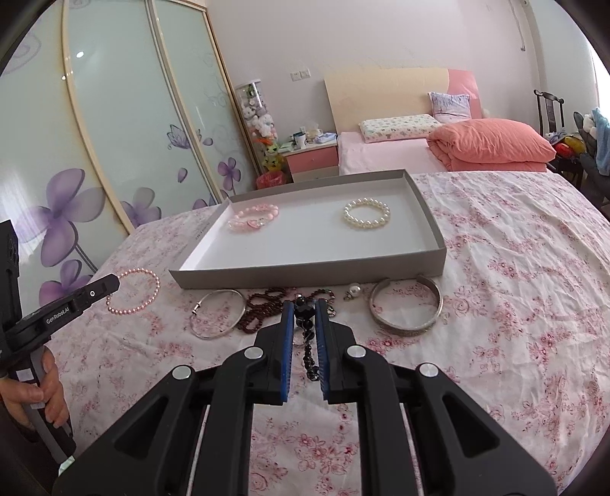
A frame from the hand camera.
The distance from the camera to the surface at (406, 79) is 154.7 centimeters.
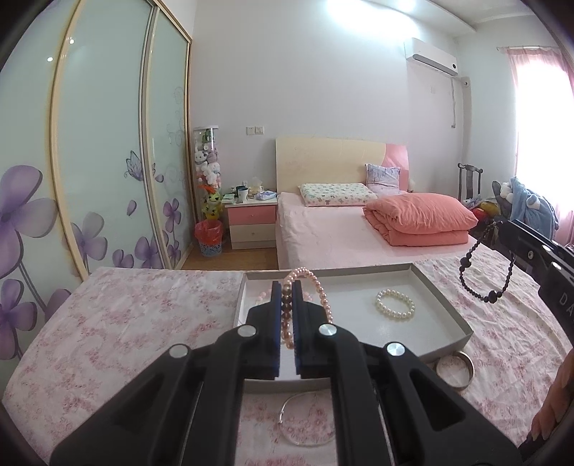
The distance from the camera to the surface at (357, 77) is 183.7 centimeters.
